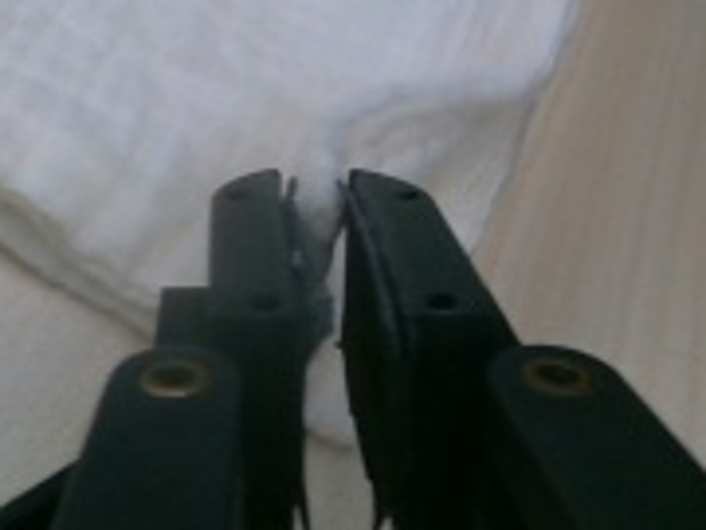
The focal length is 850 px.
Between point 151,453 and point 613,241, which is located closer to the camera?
point 151,453

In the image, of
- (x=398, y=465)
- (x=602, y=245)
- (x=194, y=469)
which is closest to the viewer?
(x=194, y=469)

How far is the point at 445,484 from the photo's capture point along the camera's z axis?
3.09 inches

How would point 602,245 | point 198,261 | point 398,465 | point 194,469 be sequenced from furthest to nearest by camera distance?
point 602,245 > point 198,261 > point 398,465 > point 194,469

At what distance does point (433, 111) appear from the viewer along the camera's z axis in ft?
0.524

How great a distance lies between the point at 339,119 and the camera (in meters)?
0.152

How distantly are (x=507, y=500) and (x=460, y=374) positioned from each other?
0.011m

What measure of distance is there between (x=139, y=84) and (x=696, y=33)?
0.145m

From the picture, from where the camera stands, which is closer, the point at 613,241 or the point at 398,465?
the point at 398,465

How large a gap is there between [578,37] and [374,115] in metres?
0.075

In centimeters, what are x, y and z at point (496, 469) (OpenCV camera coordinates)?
(1.1, 1.6, 7.2)

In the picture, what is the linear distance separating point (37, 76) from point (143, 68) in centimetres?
1.9

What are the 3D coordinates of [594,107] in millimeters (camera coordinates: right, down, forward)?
(52, -35, 195)

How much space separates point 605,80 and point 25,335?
14.0 cm

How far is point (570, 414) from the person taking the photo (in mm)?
67

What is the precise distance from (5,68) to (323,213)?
7.0 centimetres

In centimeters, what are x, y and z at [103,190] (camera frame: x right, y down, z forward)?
(-3.8, -1.1, 12.6)

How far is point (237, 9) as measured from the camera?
0.161 metres

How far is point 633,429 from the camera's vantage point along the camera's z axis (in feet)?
0.216

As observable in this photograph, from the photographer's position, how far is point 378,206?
0.098 metres

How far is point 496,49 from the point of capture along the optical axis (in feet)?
0.581

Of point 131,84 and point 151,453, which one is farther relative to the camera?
point 131,84

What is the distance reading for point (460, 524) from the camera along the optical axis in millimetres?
80
